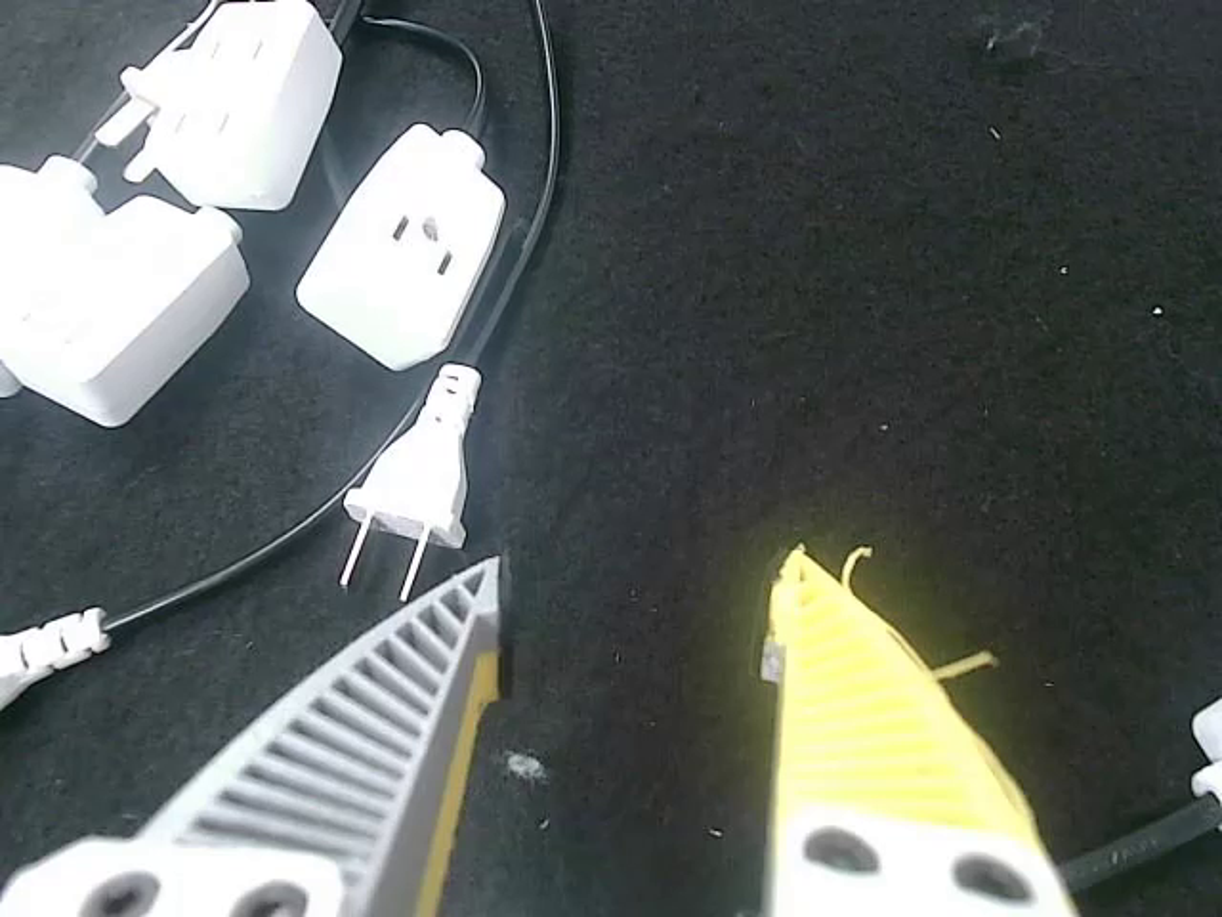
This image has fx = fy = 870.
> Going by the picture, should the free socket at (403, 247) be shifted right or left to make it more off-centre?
left
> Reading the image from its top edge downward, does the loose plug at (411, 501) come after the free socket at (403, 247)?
yes
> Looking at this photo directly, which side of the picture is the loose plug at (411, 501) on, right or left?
left
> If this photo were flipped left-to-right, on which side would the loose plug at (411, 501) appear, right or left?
right
